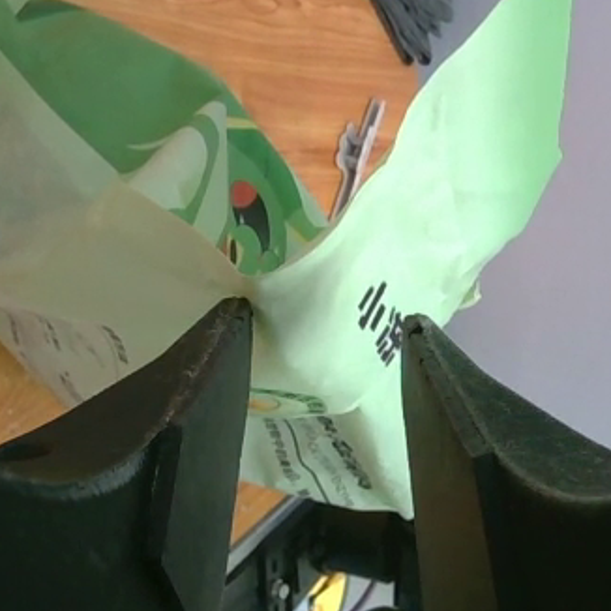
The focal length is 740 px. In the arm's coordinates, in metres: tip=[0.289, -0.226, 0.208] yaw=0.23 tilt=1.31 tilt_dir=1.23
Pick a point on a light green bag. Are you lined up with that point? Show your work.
Light green bag: pixel (105, 193)
Going straight down, the gripper lands at: (276, 322)
Error right in the image: about 0.006 m, after correcting for the viewing angle (in raw pixels, the point is left of the landing spot)
Error up in the image: about 0.030 m
Image right, in the arm's axes = (cos(yaw), sin(yaw)) = (cos(0.23), sin(0.23)) = (0.974, 0.228)
Image up, in the arm's axes = (-sin(yaw), cos(yaw)) = (-0.228, 0.974)
Move = error right * image right + error up * image up = 0.006 * (0.974, 0.228) + 0.030 * (-0.228, 0.974) = (-0.001, 0.031) m
Goal = tip + move = (0.289, -0.226) + (-0.001, 0.031) = (0.288, -0.195) m
Distance to move = sqrt((-0.001)^2 + 0.031^2) = 0.031 m
Lined up (within 0.02 m)? 0.031 >= 0.02, so no
